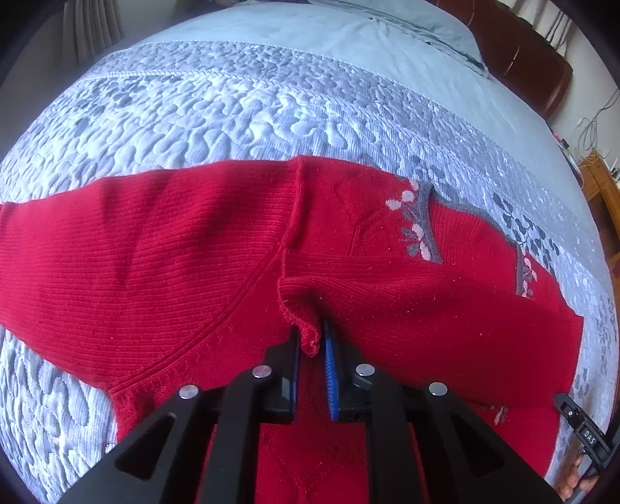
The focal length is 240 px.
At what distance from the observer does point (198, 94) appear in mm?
181

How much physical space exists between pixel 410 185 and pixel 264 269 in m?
0.138

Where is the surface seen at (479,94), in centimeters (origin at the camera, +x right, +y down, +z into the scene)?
(48.0, -47.9, 40.6)

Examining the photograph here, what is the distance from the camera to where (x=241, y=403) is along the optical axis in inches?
2.39

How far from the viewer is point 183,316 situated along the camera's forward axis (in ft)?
0.352

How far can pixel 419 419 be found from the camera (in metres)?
0.060

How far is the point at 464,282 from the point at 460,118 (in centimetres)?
33.4

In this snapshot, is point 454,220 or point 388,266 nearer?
point 388,266

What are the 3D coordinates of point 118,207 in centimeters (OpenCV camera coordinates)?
(-12.8, -3.8, 11.8)

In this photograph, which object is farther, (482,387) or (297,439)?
(482,387)

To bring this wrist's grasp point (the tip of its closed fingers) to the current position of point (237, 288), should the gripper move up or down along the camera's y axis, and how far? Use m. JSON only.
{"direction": "up", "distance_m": 0.022}

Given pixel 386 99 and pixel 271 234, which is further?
pixel 386 99

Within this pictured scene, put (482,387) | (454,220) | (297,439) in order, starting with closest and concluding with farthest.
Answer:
(297,439) → (482,387) → (454,220)

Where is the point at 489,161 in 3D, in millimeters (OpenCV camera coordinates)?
(278, -159, 263)

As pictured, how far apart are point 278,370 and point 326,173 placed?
0.136 meters

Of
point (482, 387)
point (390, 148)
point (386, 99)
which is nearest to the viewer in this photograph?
point (482, 387)

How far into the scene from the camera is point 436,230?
17.7cm

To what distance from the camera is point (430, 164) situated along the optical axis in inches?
8.43

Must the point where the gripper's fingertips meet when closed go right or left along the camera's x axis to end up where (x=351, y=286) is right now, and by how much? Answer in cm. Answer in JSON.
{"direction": "right", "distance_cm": 2.2}

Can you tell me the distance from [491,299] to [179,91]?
36.6cm

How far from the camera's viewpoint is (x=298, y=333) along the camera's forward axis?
0.356ft

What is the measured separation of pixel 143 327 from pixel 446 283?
0.613 ft

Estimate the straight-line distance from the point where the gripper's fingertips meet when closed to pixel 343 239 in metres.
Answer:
0.058

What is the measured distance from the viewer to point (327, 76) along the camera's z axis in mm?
242

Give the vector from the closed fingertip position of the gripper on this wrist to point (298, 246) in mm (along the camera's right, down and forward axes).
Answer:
(-6, -45, 8)

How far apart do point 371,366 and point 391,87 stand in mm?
380

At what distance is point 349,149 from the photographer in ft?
0.629
